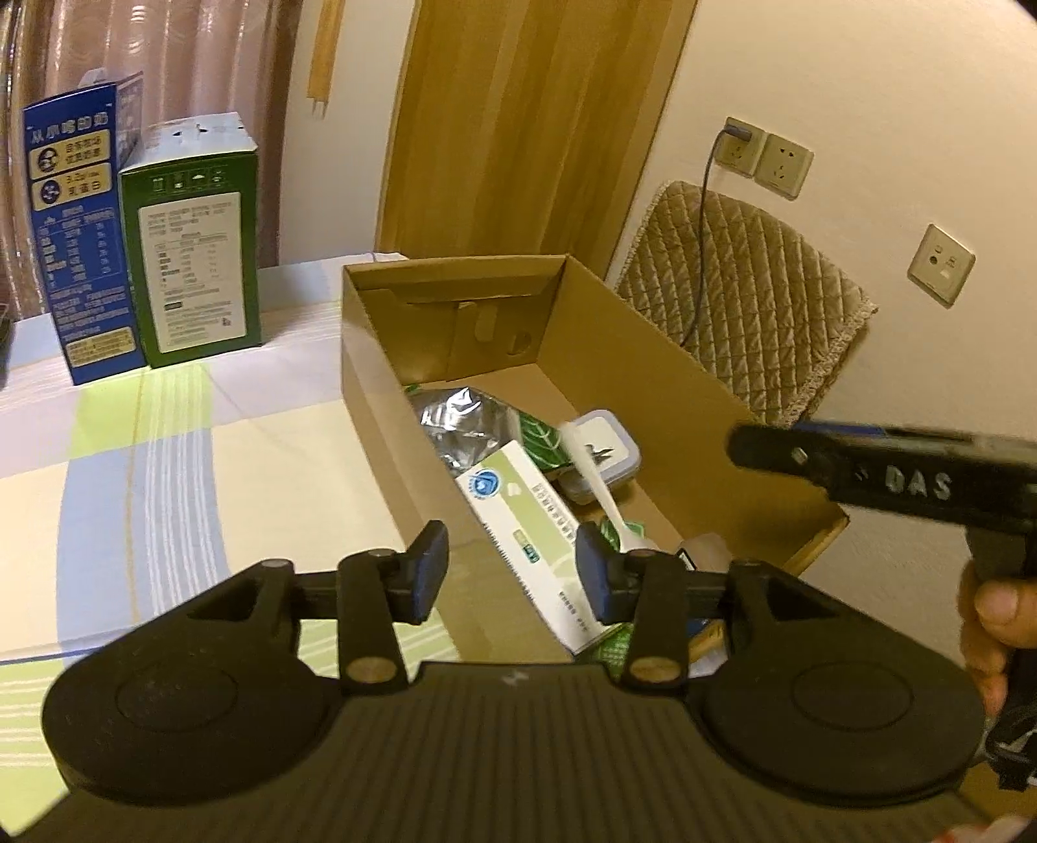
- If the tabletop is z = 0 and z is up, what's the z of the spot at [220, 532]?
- Approx. 0.000 meters.
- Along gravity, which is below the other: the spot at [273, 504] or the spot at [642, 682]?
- The spot at [273, 504].
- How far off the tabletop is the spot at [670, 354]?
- Approx. 0.126 meters.
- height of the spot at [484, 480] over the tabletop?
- Approx. 0.089 meters.
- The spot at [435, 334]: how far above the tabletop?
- Approx. 0.060 meters.
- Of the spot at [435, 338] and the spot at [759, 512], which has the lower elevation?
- The spot at [435, 338].
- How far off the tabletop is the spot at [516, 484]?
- Approx. 0.095 meters.
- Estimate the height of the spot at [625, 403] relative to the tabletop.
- Approx. 0.057 meters.
